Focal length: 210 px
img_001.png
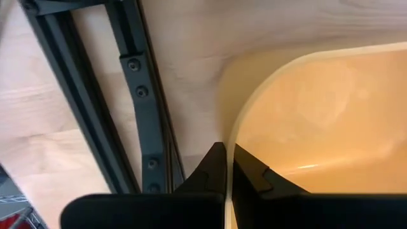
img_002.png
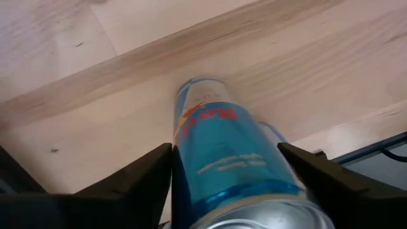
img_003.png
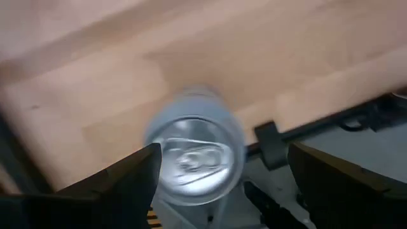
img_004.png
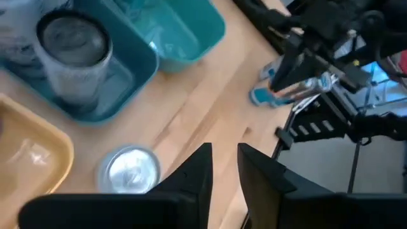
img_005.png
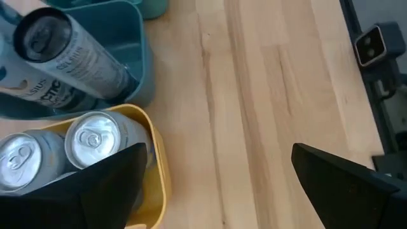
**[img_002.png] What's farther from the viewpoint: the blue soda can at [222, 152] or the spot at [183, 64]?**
The spot at [183, 64]

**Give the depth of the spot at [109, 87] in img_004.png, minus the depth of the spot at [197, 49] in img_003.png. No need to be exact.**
4 inches

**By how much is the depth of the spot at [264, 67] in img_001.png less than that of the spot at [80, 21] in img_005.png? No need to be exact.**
5 inches

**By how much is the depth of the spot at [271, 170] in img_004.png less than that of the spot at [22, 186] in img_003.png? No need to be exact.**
6 inches

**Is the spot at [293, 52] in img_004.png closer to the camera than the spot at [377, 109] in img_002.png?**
No

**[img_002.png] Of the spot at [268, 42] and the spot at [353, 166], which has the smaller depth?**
The spot at [268, 42]

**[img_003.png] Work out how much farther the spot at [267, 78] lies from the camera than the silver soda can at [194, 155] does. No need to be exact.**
4 inches

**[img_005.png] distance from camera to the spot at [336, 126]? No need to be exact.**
11 inches

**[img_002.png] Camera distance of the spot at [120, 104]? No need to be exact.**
7 inches

